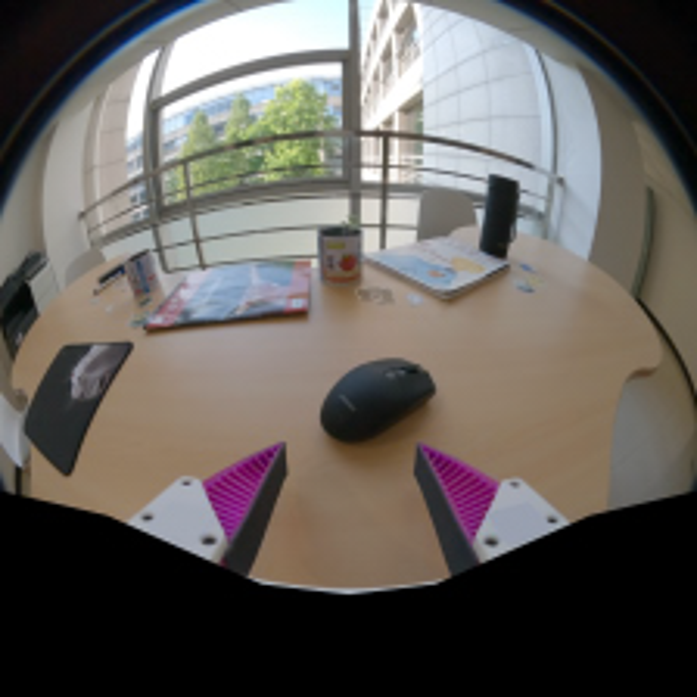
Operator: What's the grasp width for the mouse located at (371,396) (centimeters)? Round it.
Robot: roughly 6 cm
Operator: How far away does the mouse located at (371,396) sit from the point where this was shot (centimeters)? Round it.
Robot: 22 cm.
